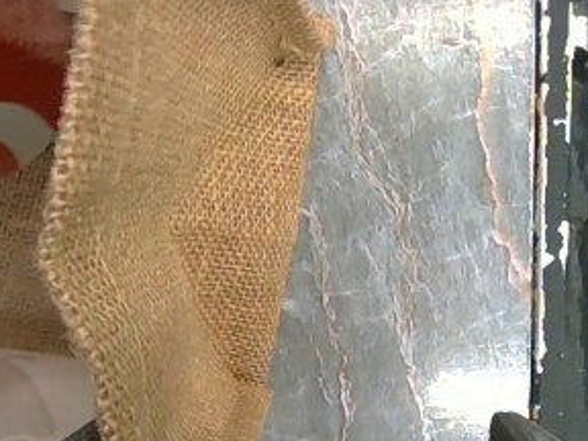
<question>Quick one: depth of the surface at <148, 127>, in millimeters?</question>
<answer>about 142mm</answer>
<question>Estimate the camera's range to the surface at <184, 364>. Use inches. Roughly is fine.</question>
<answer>about 7in</answer>
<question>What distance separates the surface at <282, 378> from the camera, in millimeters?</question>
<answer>about 270mm</answer>
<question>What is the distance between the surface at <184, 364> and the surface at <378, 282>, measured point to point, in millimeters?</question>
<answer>about 109mm</answer>
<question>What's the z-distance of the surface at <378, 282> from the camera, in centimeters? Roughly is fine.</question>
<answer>about 27cm</answer>
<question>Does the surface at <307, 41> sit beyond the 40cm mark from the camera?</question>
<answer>no</answer>
